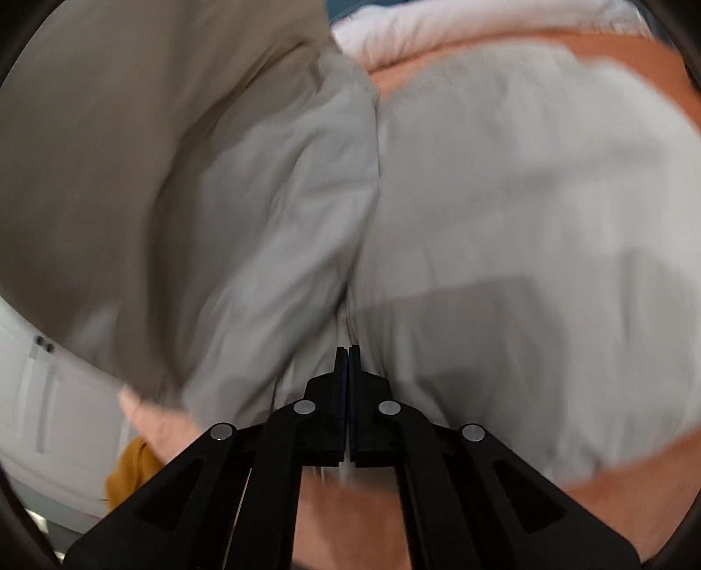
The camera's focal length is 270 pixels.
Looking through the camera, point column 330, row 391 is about 8.6cm away.
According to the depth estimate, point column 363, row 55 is 64.6cm from the camera.
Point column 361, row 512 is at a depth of 9.4cm.
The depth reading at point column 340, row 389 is 8.6cm.
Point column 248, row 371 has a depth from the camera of 11.4cm.
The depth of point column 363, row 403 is 8.0cm.
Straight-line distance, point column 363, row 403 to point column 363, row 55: 97.1cm.
